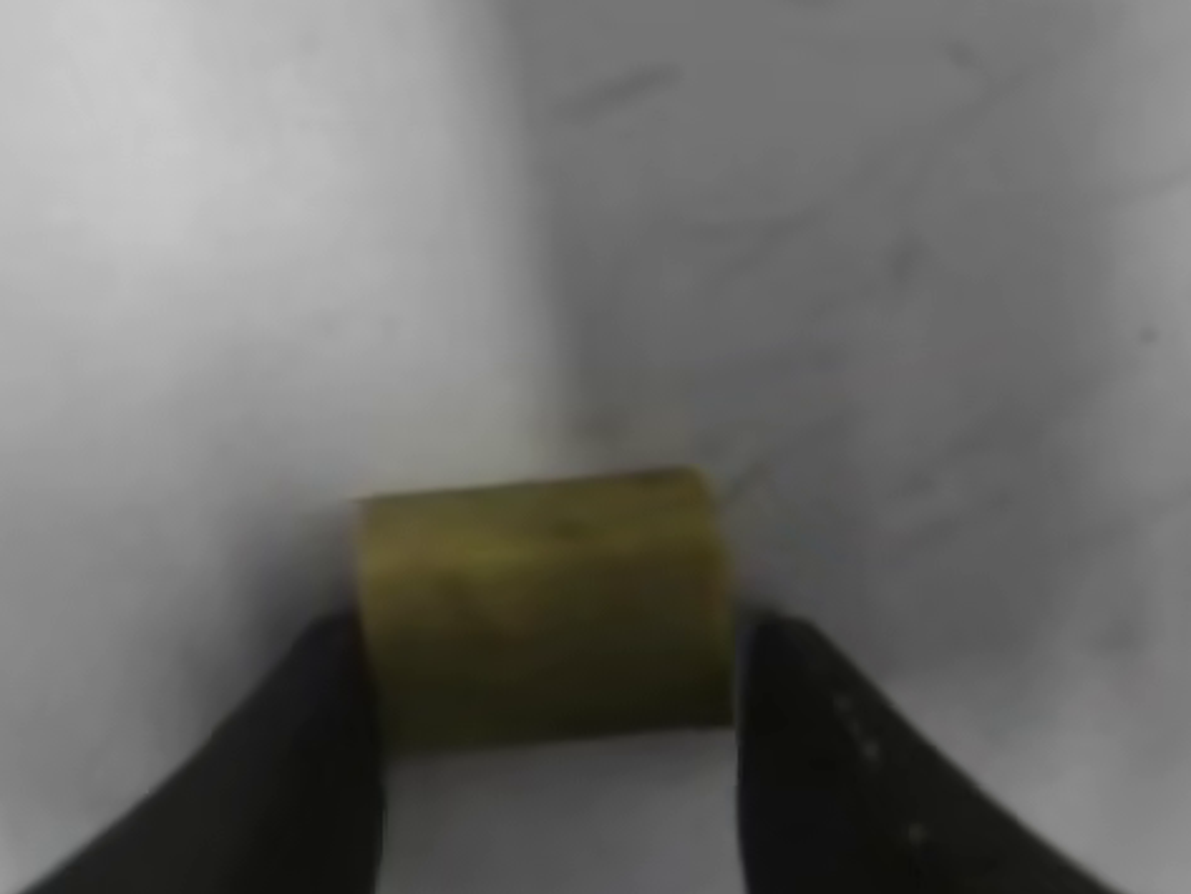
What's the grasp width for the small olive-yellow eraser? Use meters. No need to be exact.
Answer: 0.02 meters
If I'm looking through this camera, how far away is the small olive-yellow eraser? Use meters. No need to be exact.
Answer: 0.11 meters
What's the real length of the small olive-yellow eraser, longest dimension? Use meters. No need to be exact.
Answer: 0.03 meters
